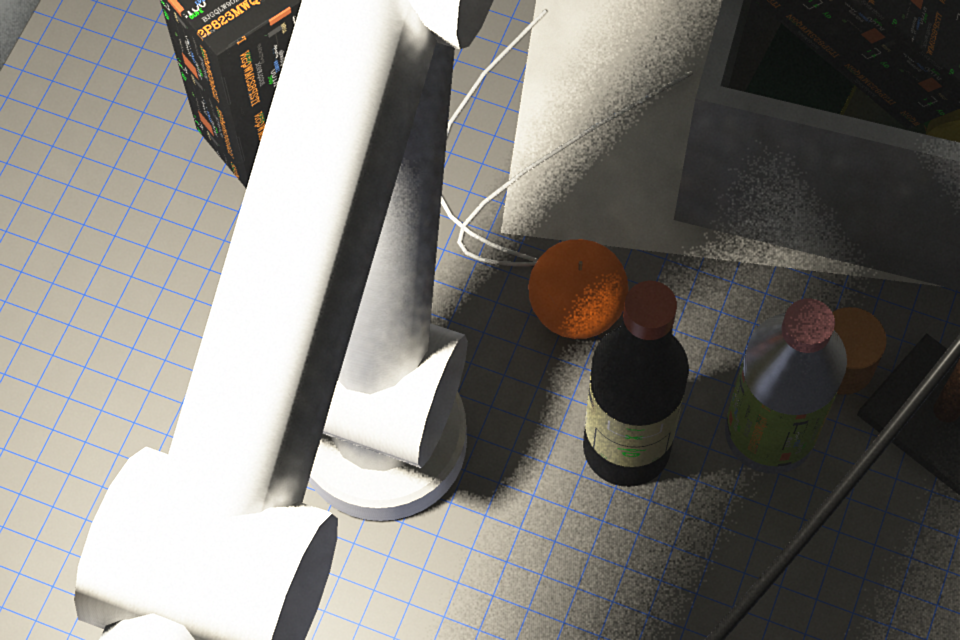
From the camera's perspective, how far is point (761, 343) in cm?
119.8

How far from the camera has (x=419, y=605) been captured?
127.9 cm

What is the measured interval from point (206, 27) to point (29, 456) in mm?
321

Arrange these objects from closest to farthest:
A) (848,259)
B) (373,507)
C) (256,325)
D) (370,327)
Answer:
1. (256,325)
2. (370,327)
3. (373,507)
4. (848,259)

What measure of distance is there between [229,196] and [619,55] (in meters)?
0.308

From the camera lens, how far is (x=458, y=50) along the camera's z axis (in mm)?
1453

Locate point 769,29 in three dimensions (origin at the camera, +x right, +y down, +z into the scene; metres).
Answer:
(0.217, -0.218, 1.454)

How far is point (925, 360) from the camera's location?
52.39 inches

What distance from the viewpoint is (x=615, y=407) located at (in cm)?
119.1

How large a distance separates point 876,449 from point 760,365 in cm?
12.4

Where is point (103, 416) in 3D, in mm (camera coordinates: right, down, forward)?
(-259, 66, 1336)

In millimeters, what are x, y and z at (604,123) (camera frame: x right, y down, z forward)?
(91, -144, 1424)

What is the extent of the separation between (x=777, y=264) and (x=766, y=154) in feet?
0.413

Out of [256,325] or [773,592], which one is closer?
[256,325]

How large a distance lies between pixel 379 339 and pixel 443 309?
23.7 centimetres

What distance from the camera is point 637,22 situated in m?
1.461

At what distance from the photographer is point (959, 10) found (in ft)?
4.225

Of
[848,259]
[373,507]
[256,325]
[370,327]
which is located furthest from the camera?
[848,259]

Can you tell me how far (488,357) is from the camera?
135.1 centimetres

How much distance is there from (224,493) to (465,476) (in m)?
0.448

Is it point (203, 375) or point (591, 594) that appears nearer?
point (203, 375)

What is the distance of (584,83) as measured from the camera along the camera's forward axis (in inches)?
56.70
